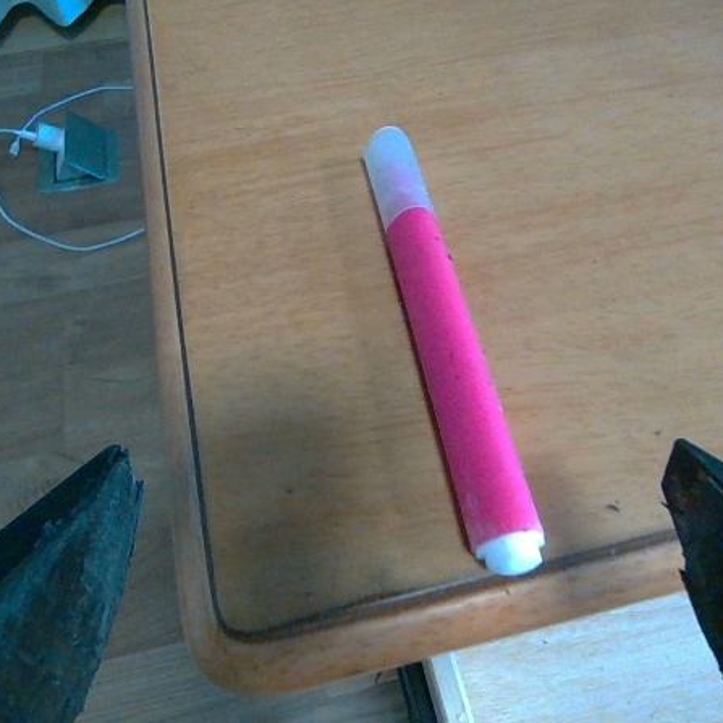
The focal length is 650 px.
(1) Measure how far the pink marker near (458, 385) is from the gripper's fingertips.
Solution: 54 millimeters in a straight line.
